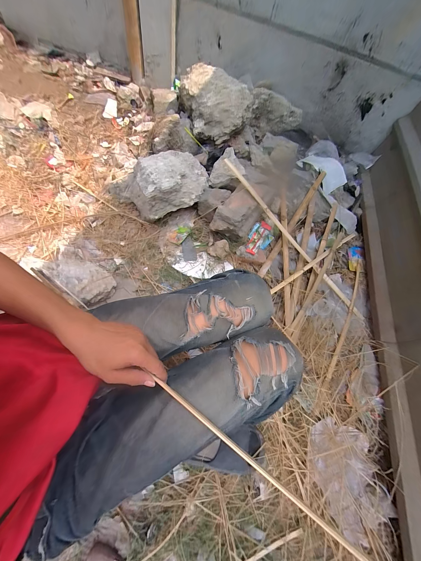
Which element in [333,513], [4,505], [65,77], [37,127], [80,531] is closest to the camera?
[4,505]

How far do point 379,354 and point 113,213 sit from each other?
122.0cm

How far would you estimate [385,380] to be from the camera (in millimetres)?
757

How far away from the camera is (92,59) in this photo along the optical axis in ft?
3.68

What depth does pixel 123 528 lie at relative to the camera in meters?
0.54

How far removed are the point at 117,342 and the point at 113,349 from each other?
12mm

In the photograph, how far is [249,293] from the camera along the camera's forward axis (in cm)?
37.2

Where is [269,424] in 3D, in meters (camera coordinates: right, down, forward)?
(0.193, 0.469, 0.672)

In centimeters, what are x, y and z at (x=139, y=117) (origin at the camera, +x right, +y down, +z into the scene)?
(-39.4, -90.6, 114.6)

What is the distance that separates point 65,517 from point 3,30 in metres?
2.06

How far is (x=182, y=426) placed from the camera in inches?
12.24

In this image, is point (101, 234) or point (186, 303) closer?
point (186, 303)

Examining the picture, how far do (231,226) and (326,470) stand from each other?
88.2 centimetres

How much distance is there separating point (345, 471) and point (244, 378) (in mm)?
661

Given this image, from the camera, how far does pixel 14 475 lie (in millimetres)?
235

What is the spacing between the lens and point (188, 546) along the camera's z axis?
53.7 centimetres

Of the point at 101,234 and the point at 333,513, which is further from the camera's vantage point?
the point at 101,234

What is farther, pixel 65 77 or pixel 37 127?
pixel 65 77

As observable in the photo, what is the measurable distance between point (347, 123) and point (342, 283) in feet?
3.24

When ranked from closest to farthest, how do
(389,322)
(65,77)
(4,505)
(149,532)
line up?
1. (4,505)
2. (149,532)
3. (389,322)
4. (65,77)

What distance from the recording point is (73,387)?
330 mm

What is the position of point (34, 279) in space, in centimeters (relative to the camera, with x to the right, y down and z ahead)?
(-27.8, -0.1, 32.6)

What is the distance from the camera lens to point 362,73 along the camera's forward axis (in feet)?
3.35
